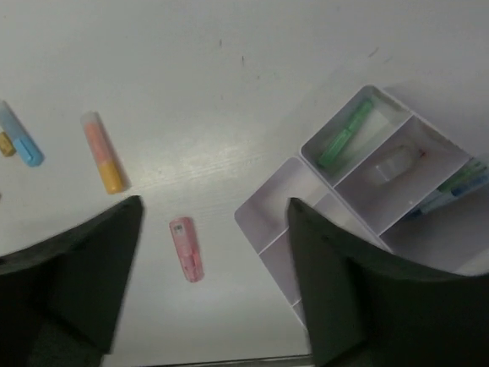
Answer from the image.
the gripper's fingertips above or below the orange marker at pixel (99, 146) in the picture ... below
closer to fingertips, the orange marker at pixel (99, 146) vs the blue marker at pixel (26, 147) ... orange marker
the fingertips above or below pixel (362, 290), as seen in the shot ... above
